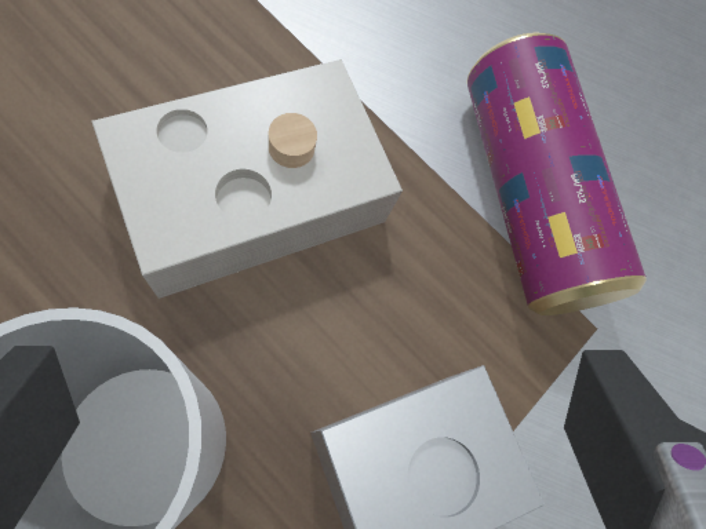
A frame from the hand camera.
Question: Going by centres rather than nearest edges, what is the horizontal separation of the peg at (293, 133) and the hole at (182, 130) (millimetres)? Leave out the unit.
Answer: 48

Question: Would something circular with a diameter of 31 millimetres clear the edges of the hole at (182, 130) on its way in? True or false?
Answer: False.

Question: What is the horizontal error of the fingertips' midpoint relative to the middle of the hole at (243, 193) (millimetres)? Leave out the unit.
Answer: 93

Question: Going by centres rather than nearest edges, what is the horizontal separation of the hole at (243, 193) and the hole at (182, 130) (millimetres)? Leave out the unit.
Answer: 40

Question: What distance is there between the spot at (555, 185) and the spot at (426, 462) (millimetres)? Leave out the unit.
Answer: 133

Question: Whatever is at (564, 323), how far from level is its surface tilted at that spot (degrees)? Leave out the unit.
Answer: 0

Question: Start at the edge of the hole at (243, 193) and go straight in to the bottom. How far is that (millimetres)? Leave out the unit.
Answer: 9

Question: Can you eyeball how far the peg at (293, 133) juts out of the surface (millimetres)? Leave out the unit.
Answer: 11

